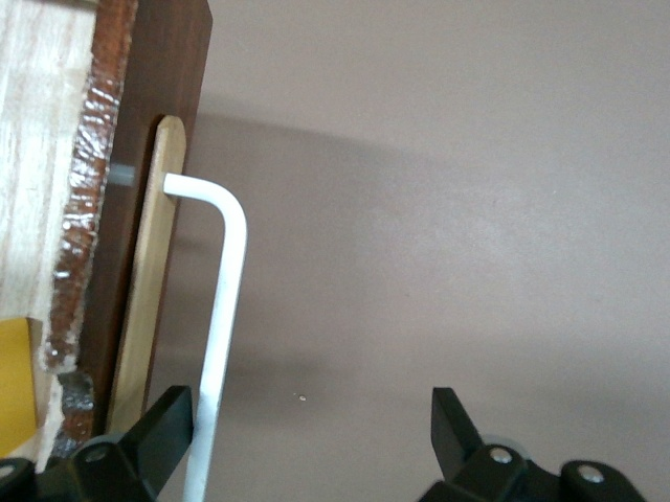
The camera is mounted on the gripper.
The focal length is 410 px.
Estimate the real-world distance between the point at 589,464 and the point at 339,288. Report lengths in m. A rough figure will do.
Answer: 0.21 metres.
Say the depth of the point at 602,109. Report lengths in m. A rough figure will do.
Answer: 0.31 metres.
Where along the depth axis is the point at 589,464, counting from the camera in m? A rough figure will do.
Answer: 0.10 metres.
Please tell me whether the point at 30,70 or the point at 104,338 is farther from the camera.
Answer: The point at 30,70.
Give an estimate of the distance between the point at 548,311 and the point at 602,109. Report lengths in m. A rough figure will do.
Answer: 0.16 metres.
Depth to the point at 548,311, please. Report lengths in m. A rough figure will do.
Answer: 0.30 metres.
